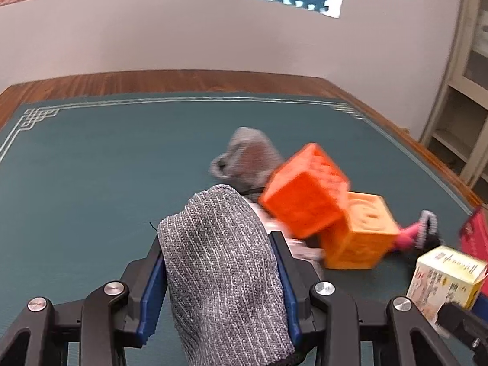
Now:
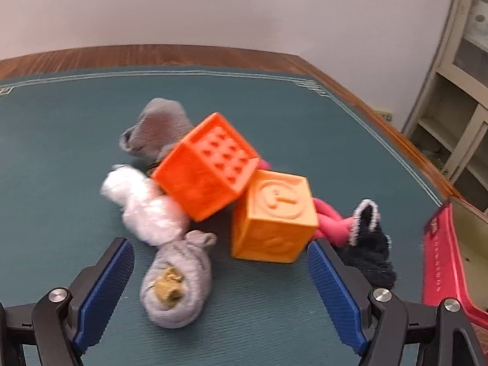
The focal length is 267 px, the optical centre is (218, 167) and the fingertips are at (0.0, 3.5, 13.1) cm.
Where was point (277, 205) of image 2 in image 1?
[367, 219]
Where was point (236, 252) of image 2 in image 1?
[331, 263]
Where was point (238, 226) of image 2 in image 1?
[331, 240]
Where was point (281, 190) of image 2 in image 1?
[366, 207]
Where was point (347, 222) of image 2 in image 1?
[410, 231]
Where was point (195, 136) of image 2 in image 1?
[306, 165]
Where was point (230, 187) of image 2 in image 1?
[338, 207]
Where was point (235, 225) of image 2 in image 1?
[326, 240]
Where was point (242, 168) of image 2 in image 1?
[340, 191]
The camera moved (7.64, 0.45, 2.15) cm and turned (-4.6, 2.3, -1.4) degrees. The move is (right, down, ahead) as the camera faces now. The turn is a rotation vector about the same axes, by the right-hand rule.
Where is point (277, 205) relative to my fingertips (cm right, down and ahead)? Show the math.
In image 1: (367, 219)
Lens distortion: too large to triangulate
Depth by eye ≈ 19.2 cm
Right of the camera = (x - centre x) * depth / focal length = (277 - 218) * 19.2 / 267 = 4.2 cm
Down from the camera = (y - centre y) * depth / focal length = (205 - 167) * 19.2 / 267 = 2.7 cm
From the fingertips = (right, down, depth) - fingertips = (4.2, 2.7, 19.2) - (0.0, 3.5, 13.1) = (4.2, -0.8, 6.1) cm
Between the fingers? no
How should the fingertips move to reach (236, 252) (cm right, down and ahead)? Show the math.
In image 1: (331, 263)
Lens distortion: too large to triangulate
Depth by eye ≈ 20.1 cm
Right of the camera ≈ 1.4 cm
Down from the camera ≈ 6.6 cm
From the fingertips = (right, down, depth) - fingertips = (1.4, 6.6, 20.1) - (0.0, 3.5, 13.1) = (1.4, 3.1, 7.0) cm
Between the fingers? no
